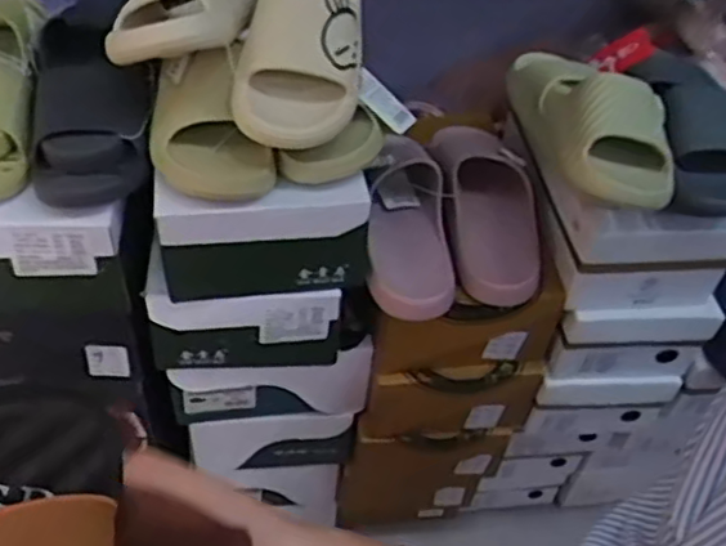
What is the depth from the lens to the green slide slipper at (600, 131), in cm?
78.6
